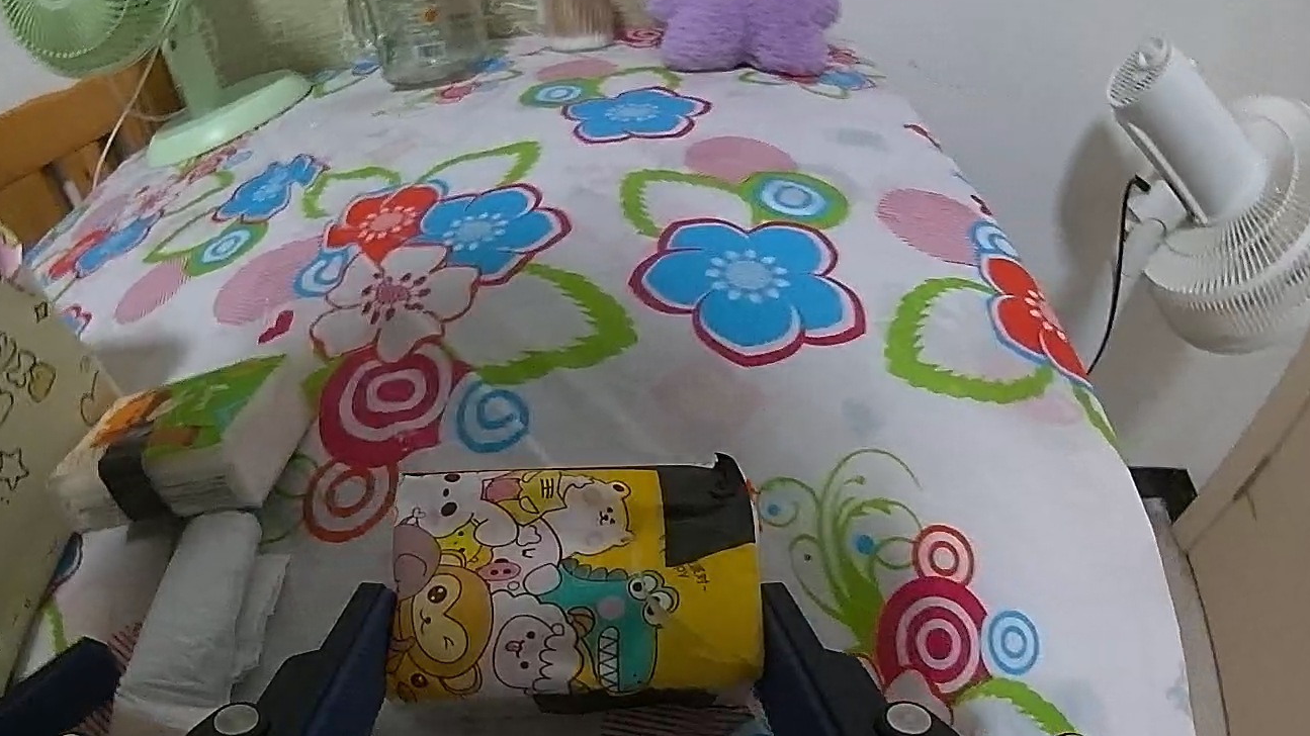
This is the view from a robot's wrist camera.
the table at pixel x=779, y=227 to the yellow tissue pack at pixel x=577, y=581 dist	0.180 m
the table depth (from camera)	0.229 m
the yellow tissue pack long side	0.068 m
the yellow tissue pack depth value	0.111 m
